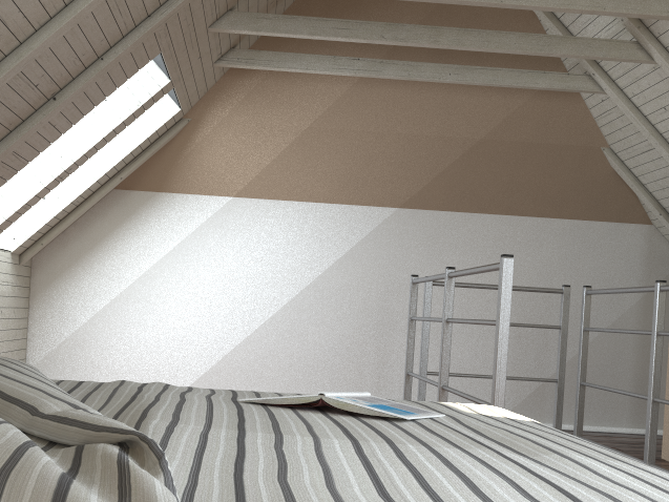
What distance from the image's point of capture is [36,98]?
3.37 m

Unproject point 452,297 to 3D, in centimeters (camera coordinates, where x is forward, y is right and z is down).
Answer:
(346, 44, 18)

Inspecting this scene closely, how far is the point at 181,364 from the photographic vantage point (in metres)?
5.53

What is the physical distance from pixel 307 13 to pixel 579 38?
1.46 meters

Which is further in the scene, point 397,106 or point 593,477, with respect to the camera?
point 397,106

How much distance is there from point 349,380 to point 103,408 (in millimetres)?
4336

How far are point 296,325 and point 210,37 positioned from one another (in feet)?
6.30

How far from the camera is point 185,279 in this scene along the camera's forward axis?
5561mm

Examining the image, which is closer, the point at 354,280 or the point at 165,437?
the point at 165,437

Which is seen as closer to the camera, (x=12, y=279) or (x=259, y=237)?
(x=12, y=279)

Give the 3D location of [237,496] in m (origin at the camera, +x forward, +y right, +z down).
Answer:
(0.77, -0.08, 0.21)

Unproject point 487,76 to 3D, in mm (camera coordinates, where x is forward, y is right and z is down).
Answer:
(4953, 797, -907)

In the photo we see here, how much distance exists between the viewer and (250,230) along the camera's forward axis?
18.4 ft

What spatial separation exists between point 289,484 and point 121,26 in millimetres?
2885

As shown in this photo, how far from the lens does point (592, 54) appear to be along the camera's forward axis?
4381mm

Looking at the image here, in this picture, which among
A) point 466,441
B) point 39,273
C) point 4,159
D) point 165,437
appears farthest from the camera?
point 39,273

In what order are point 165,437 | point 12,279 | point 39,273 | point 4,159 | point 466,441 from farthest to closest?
point 39,273 → point 12,279 → point 4,159 → point 466,441 → point 165,437

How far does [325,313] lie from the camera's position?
562 cm

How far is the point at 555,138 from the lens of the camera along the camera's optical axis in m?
5.49

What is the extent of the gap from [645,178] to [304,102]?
2.01 m

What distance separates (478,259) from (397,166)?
77cm

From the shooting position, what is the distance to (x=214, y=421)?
3.85 ft

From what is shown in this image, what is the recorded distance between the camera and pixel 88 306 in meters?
5.50
